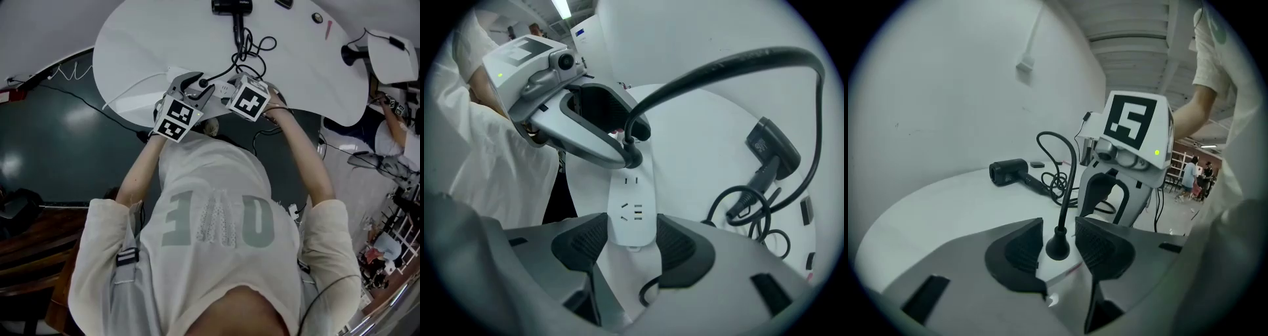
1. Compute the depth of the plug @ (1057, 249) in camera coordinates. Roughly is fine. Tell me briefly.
The depth is 0.09 m.
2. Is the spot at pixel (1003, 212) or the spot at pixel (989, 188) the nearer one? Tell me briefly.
Going with the spot at pixel (1003, 212).
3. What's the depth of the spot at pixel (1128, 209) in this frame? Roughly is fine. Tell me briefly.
Roughly 0.11 m.
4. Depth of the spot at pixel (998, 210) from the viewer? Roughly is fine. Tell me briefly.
0.18 m.
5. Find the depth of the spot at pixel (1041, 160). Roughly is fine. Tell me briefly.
Close to 0.70 m.
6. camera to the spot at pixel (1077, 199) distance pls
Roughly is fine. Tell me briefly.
0.18 m, roughly.
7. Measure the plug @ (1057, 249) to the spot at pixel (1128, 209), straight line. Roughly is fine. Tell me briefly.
My estimate is 0.10 m.
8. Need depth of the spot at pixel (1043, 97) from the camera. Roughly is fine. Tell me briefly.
It's 0.56 m away.
